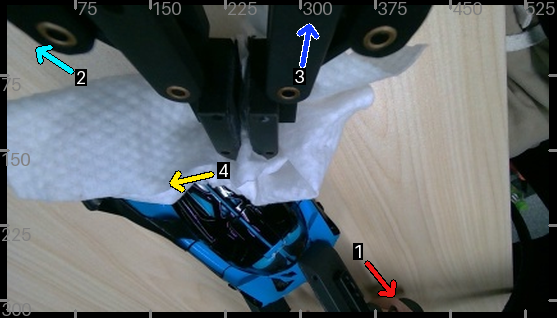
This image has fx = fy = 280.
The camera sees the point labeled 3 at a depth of 4.9 cm.
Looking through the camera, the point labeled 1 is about 25.9 cm away.
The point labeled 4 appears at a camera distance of 8.9 cm.
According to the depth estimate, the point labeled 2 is 11.4 cm from the camera.
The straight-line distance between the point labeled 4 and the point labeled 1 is 25.1 cm.
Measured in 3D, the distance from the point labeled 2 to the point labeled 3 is 12.5 cm.
